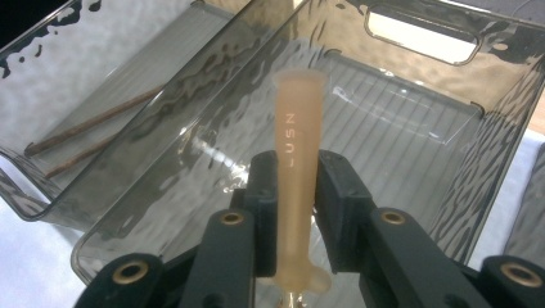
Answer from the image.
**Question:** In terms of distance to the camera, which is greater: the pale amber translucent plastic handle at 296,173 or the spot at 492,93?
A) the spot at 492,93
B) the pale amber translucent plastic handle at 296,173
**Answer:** A)

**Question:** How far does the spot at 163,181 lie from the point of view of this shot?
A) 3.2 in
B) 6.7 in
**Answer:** B)

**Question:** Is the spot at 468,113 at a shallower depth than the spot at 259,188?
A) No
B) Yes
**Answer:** A)

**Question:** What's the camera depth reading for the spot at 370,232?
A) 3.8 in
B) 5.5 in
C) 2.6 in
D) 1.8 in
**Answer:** C)

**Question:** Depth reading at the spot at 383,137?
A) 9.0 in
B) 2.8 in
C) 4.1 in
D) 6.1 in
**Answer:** A)

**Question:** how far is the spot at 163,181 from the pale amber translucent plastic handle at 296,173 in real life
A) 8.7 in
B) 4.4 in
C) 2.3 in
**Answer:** B)

